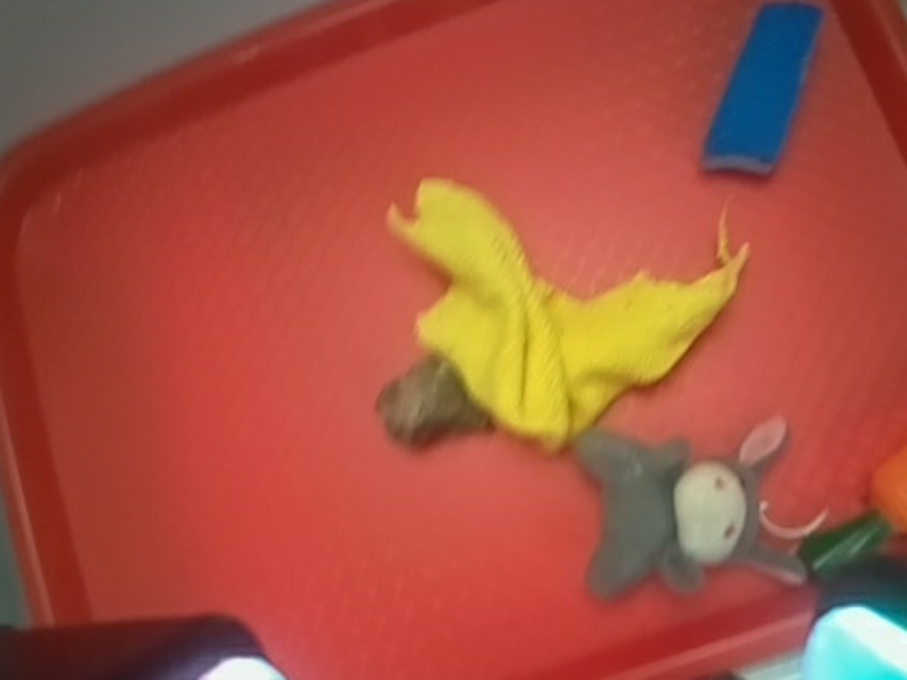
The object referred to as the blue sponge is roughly 7.0 cm long.
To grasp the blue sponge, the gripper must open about 2.6 cm.
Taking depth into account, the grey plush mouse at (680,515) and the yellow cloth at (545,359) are 7.1 cm apart.
